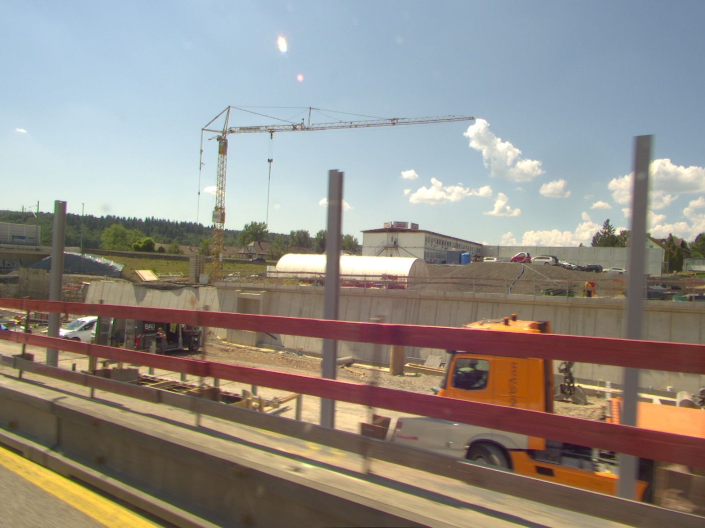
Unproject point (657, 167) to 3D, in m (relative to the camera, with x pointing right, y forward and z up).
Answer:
(4.13, 5.71, 1.26)

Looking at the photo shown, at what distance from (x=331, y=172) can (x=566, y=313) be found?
22.0 meters

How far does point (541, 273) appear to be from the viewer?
2136 inches

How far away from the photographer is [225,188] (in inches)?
2511

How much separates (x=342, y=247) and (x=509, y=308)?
21.8m

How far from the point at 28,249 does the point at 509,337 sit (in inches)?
3440

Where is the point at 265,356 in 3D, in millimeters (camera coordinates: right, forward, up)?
(-5849, 29517, -6032)

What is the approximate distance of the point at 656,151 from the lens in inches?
225

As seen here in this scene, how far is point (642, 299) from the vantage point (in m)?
5.74

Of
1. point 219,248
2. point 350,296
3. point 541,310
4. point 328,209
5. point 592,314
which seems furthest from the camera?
point 219,248

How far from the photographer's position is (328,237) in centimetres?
831

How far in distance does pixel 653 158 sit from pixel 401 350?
23047 mm

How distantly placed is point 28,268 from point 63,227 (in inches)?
2374

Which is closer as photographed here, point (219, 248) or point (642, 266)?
point (642, 266)

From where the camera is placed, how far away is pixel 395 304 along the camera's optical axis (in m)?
31.6

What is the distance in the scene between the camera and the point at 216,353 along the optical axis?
2795cm

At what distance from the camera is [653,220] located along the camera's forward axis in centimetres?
574

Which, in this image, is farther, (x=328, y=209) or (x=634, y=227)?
(x=328, y=209)

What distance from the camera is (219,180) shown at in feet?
208

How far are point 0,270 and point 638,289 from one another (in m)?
91.3

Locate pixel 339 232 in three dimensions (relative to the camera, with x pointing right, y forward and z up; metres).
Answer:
(-0.25, 8.52, 0.60)

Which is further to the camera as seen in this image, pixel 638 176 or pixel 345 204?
pixel 345 204

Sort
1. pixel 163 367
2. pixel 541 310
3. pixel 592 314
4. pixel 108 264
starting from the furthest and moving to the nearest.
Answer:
pixel 108 264 > pixel 541 310 > pixel 592 314 > pixel 163 367
